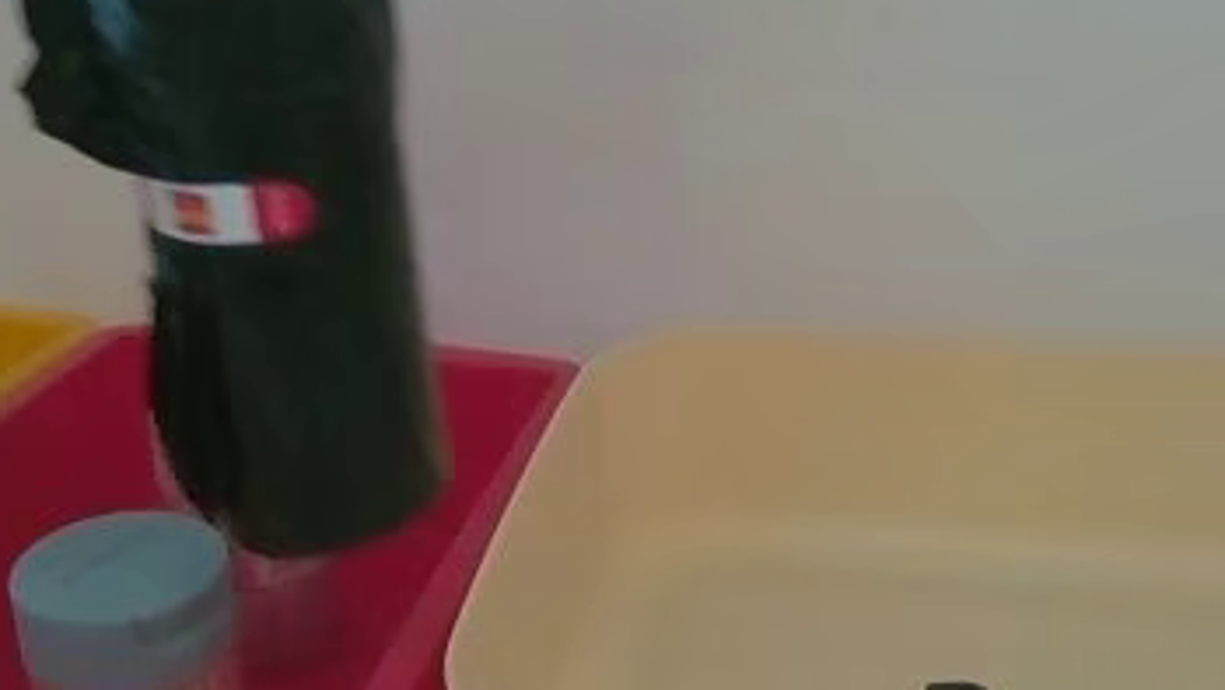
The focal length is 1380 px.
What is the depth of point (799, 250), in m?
0.46
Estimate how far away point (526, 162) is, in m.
0.48
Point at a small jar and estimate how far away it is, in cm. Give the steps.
Position in the image: (120, 597)
Endpoints: (22, 658), (229, 658)
Apparent span = 229 - 22 = 207 px
True span ≈ 4.4 cm
Distance from the camera = focal length × true span / apparent span = 1380 × 4.4 / 207 = 29.3 cm
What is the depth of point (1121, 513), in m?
0.42
